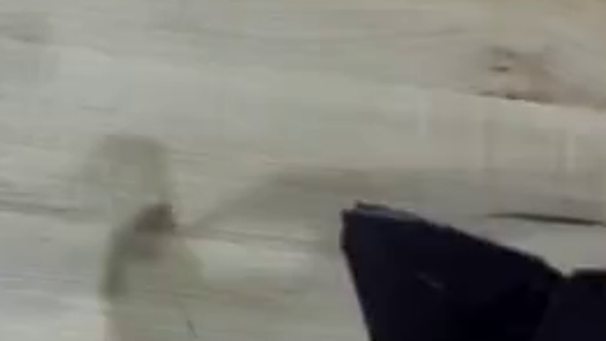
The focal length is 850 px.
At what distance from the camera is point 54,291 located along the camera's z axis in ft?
1.388

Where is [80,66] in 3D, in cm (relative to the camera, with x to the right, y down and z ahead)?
(-11.6, -5.5, 43.2)

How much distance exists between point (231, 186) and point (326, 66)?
0.261ft

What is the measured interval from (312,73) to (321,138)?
34 mm

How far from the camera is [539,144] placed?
458mm

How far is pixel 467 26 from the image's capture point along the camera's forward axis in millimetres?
458

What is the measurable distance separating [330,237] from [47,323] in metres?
0.152

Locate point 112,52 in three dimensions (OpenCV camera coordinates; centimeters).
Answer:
(-9.9, -6.2, 43.5)

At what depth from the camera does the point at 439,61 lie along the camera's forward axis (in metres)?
0.455

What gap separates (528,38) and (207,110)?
0.547ft

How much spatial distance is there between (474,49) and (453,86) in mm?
22

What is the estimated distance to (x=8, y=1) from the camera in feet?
1.410

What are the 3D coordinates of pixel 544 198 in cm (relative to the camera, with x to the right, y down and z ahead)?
(11.8, 1.4, 45.6)

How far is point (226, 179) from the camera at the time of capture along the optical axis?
438mm

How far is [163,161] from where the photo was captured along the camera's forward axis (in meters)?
0.434

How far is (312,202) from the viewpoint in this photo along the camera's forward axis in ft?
1.451

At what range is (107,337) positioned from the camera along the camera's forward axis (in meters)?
0.425

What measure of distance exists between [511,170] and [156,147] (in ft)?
0.590
